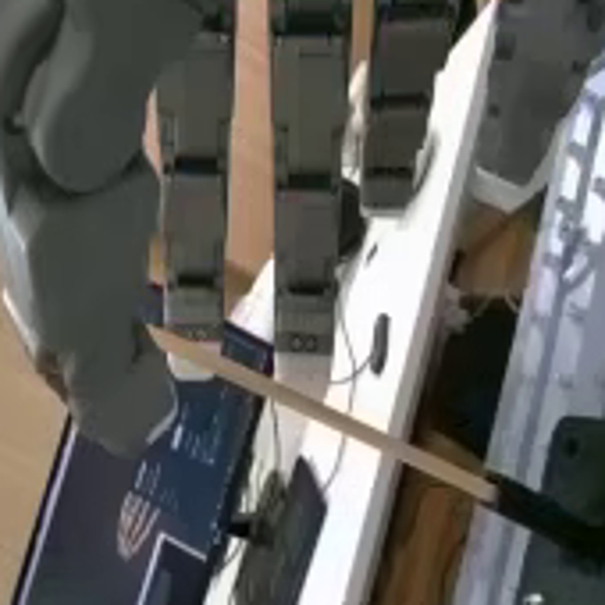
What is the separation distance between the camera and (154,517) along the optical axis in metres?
0.854

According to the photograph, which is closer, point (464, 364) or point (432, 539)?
point (464, 364)

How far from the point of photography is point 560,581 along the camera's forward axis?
183mm

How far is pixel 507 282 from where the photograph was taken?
1753mm

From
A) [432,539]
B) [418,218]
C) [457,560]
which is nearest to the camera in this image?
[418,218]

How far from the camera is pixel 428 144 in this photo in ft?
2.259

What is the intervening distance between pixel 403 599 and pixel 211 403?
1.205 meters

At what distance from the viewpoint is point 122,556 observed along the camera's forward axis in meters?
0.849

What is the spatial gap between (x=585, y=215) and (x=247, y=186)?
242.5 centimetres

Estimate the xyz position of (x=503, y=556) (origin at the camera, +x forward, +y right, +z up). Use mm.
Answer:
(239, 97, -93)

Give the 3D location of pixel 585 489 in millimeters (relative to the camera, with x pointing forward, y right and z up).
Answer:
(190, 108, -54)

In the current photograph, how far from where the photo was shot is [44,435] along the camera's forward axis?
2419 mm

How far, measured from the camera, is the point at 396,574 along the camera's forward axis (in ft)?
5.989

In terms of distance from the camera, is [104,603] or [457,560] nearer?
[104,603]

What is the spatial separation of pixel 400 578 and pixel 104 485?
128.5cm

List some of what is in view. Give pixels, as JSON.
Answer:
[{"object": "chopstick", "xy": [322, 414]}]

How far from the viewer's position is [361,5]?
2.947 m

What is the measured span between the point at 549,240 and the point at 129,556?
2.668ft
